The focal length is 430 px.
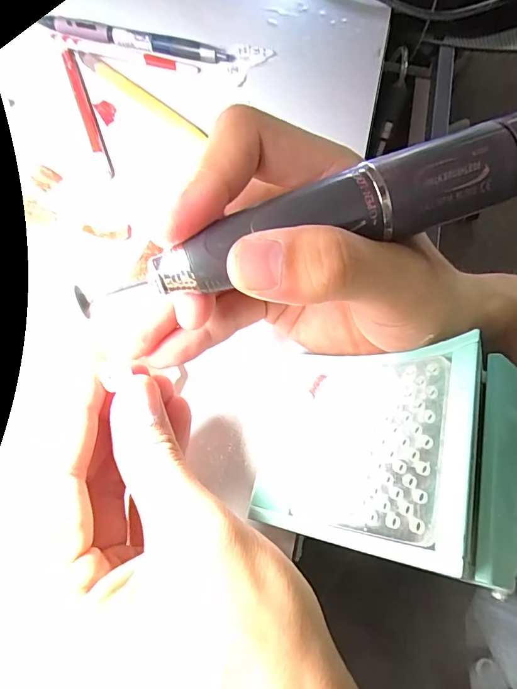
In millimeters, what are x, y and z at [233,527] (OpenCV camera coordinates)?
(-8, 55, 127)

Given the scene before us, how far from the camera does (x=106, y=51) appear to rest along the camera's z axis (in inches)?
11.99

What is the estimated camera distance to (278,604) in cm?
11.9

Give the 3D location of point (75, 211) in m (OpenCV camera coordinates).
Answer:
(-0.106, -0.077, 0.247)

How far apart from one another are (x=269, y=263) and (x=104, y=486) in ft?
0.35

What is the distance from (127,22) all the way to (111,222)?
0.34 meters

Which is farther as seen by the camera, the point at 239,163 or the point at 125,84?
the point at 125,84

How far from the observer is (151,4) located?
1.384 ft

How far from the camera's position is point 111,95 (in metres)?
0.29

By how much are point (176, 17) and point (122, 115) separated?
8.85 inches

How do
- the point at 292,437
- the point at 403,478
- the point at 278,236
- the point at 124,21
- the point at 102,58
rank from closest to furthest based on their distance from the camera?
the point at 278,236
the point at 403,478
the point at 292,437
the point at 102,58
the point at 124,21

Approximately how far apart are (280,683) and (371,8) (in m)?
0.43

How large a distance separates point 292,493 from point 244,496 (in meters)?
0.02

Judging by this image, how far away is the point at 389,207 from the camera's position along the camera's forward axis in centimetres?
13.3

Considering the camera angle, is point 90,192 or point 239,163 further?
point 90,192

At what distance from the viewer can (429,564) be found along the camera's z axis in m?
0.12

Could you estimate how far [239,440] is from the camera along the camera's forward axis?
0.20 m

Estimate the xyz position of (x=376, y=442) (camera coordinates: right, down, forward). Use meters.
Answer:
(0.044, 0.037, 0.160)

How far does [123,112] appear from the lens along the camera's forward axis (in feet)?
0.93

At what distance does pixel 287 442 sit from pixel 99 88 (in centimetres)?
27.2

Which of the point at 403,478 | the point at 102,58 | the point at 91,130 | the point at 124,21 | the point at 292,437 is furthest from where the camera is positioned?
the point at 124,21

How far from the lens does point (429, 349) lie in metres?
0.16

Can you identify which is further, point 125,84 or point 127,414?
point 125,84
